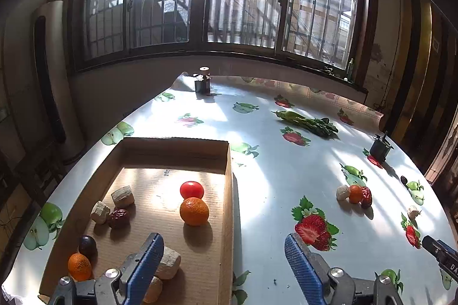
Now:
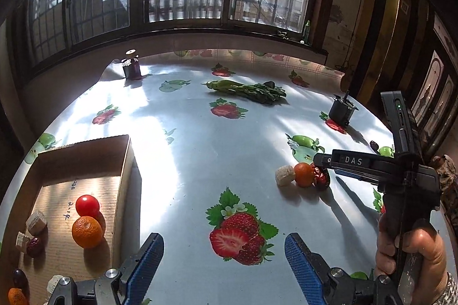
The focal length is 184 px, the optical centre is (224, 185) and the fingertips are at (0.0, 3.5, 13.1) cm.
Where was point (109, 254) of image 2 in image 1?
[211, 233]
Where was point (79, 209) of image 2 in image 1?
[184, 192]
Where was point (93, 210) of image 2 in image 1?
[199, 195]
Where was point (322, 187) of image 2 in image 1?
[365, 206]
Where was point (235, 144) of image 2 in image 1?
[305, 165]
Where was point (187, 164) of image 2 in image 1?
[273, 175]
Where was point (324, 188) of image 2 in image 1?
[367, 207]
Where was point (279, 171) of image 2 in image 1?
[340, 189]
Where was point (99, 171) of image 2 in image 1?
[194, 165]
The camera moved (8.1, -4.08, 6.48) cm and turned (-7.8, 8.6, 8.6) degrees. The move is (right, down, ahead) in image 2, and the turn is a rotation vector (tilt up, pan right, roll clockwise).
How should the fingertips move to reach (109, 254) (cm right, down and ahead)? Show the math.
Match in image 1: (211, 233)
Lens distortion: too large to triangulate
Depth ≈ 15.9 cm
Right of the camera ≈ -12.4 cm
Down from the camera ≈ 7.4 cm
Offset = (right, down, depth) - fingertips = (-12.4, 7.4, 15.9) - (0.0, 3.5, 13.1) = (-12.4, 3.9, 2.8) cm
Between the fingers? no
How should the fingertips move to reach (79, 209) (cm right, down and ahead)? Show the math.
Match in image 1: (184, 192)
Lens distortion: too large to triangulate
Depth ≈ 16.1 cm
Right of the camera ≈ -16.7 cm
Down from the camera ≈ 2.9 cm
Offset = (right, down, depth) - fingertips = (-16.7, 2.9, 16.1) - (0.0, 3.5, 13.1) = (-16.7, -0.6, 3.0) cm
Between the fingers? no
